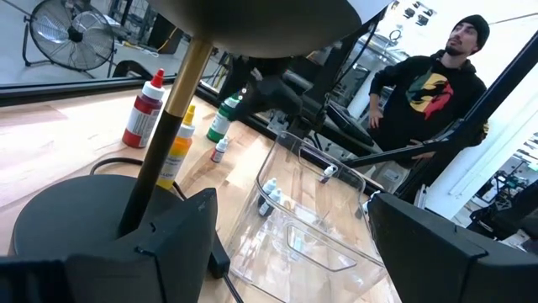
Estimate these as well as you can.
<question>The bottle at (148,103), relative to the gripper: left side or right side?</question>
<answer>Left.</answer>
<question>How far is it, along the gripper's heading, from the fingertips to the bottle at (148,103) in millimetres? A rough figure will do.</question>
<answer>Approx. 296 millimeters.</answer>
